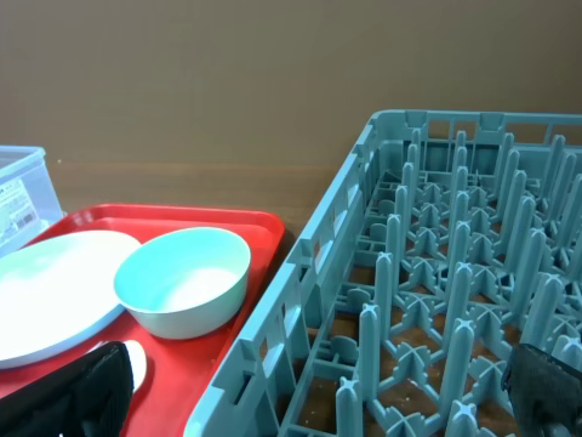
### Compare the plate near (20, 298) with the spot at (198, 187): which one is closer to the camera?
The plate near (20, 298)

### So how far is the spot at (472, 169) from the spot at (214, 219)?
Approx. 13.6 in

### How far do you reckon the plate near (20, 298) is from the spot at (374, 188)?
Approx. 16.0 in

